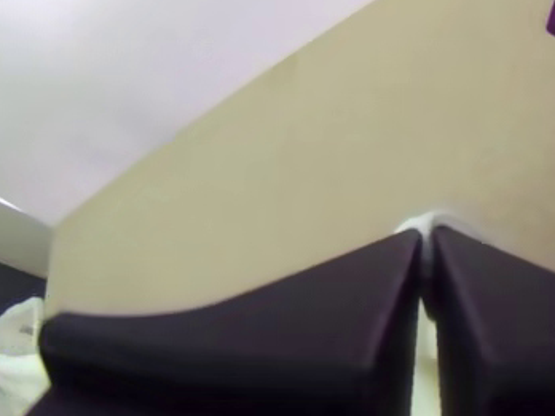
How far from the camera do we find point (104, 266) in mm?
680

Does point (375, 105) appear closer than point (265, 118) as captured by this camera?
Yes

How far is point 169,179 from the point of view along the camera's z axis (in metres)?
0.602

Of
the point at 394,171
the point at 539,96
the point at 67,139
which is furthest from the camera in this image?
the point at 67,139

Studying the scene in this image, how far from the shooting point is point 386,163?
0.361 m

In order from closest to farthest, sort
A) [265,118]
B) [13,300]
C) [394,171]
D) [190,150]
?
1. [394,171]
2. [265,118]
3. [190,150]
4. [13,300]

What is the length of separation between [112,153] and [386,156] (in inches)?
26.75

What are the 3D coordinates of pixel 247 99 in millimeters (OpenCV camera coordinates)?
(-30, -103, 526)

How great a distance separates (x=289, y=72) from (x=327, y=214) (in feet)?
0.526

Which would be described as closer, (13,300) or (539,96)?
(539,96)

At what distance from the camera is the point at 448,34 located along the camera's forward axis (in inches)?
13.80

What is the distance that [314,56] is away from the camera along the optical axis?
46.4 centimetres

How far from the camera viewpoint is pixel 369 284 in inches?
2.74

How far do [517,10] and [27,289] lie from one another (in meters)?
1.779

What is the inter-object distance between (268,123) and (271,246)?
119 millimetres

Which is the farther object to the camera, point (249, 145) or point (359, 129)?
point (249, 145)

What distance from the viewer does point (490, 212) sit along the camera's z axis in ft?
0.946

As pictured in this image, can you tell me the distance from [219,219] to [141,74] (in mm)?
329

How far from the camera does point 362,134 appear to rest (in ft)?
1.270

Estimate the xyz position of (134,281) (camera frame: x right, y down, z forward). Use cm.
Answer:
(-16.1, 8.5, 59.7)

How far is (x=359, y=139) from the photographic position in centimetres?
38.9

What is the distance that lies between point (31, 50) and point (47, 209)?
0.562 m

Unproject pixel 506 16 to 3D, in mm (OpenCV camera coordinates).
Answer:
(146, -123, 316)
